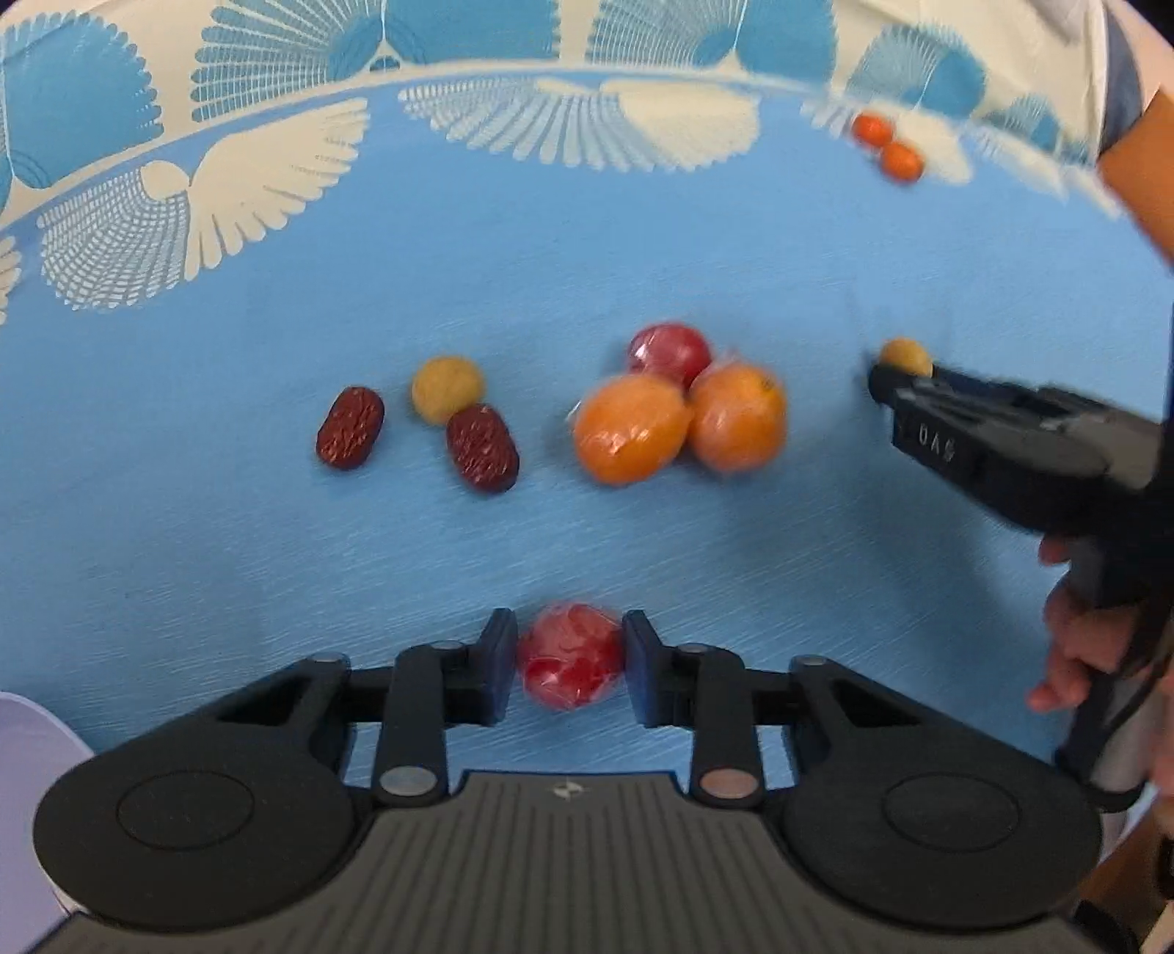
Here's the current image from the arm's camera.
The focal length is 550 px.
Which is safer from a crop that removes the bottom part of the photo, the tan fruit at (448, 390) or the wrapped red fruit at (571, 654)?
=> the tan fruit
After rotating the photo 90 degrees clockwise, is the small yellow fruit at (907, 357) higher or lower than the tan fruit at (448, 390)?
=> lower
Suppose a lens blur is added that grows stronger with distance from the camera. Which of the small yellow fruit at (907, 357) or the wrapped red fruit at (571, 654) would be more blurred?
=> the small yellow fruit
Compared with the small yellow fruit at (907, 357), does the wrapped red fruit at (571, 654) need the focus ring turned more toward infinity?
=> no
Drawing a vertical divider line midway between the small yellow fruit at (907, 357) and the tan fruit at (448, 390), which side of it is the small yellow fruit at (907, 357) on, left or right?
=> right
